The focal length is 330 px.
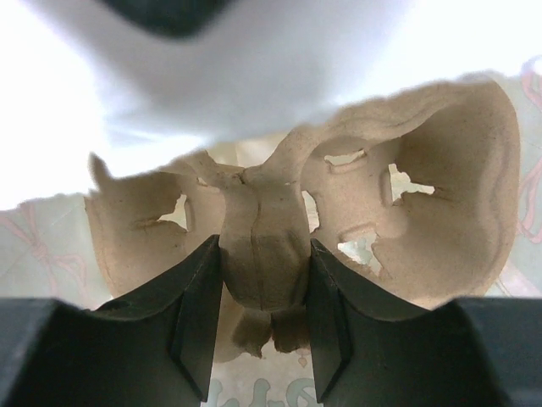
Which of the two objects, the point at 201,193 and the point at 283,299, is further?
the point at 201,193

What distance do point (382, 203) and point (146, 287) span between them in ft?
0.382

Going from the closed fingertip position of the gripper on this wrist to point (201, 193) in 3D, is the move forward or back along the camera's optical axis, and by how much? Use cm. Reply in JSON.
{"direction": "forward", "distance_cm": 1.9}

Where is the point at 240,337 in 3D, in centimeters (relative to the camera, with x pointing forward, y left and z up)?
(13.9, 1.2, -5.6)

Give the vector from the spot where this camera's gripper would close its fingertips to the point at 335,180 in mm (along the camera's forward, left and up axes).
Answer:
(5, -34, 29)

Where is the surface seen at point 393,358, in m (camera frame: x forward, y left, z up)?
(0.050, -0.019, -0.024)

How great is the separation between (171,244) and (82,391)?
132mm

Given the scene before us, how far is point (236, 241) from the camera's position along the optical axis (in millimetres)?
122

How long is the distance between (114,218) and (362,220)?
11.7cm

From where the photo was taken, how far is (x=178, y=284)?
0.294 ft

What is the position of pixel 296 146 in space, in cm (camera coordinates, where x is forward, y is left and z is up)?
(11.8, -1.0, 2.0)

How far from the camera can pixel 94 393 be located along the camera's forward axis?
0.043m

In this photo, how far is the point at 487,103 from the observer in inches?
4.86

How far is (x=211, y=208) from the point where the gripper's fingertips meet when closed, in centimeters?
3.7

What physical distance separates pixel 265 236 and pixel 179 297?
0.046 m

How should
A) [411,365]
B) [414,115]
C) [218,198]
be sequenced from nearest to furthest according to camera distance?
[411,365], [414,115], [218,198]

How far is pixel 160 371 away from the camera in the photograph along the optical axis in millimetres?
63

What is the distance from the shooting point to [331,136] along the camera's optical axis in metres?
0.120

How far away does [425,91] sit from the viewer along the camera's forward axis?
0.384 ft

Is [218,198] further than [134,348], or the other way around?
[218,198]

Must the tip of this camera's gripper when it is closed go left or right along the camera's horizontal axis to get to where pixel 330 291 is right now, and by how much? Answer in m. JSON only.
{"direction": "right", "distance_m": 0.019}

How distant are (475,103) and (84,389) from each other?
0.146 metres

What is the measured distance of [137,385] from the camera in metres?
0.056

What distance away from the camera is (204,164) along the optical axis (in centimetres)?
12.5

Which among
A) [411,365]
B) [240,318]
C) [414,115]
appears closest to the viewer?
[411,365]

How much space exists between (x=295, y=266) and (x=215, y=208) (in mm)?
62

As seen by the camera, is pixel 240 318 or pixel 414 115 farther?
pixel 240 318
